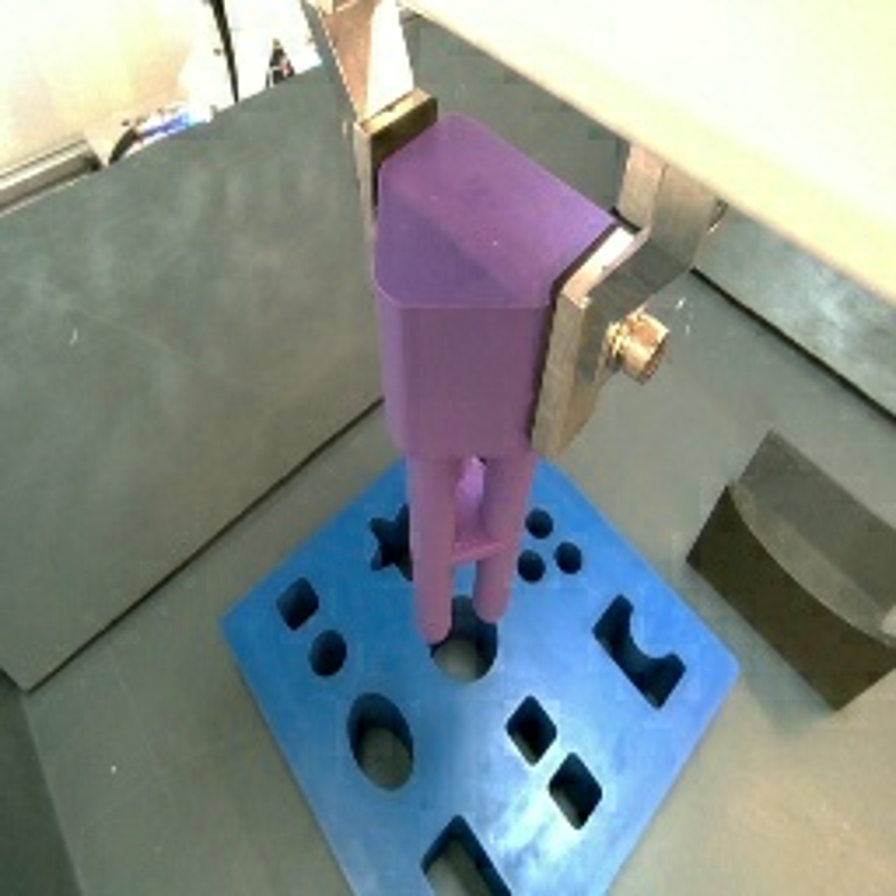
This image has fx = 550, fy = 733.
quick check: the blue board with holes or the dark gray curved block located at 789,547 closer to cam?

the blue board with holes

